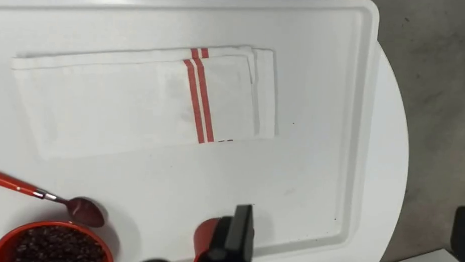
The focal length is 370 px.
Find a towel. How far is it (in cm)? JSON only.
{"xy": [113, 102], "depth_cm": 51.6}
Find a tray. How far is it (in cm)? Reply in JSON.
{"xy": [164, 188], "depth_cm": 58.7}
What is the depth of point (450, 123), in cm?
168.7
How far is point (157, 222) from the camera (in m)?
0.607
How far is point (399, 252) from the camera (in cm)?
194.6
